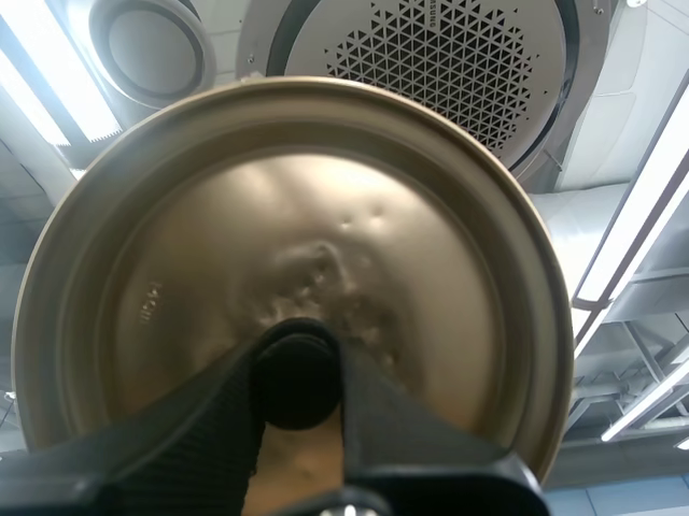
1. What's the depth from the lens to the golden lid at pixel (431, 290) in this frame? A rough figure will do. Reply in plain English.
The golden lid at pixel (431, 290) has a depth from the camera of 137 millimeters.
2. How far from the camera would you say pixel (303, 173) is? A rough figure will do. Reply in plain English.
From the lens, pixel (303, 173) is about 134 millimeters away.
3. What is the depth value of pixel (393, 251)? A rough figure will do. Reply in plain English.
Pixel (393, 251) is at a depth of 137 millimeters.
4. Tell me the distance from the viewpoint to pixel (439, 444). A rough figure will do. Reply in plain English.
The distance between the lens and pixel (439, 444) is 62 millimeters.
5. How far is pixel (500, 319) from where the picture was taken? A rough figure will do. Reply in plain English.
The camera sees pixel (500, 319) at a depth of 138 millimeters.
